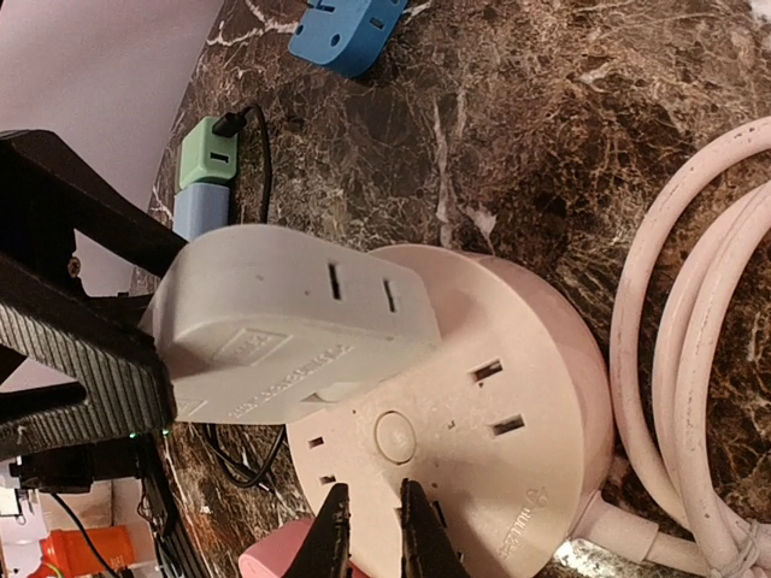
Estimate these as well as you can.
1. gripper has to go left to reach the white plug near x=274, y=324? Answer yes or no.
Yes.
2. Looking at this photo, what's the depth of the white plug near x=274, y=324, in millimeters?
Approx. 64 millimetres.
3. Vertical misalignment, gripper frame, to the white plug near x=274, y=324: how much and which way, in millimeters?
Up: 55 millimetres.
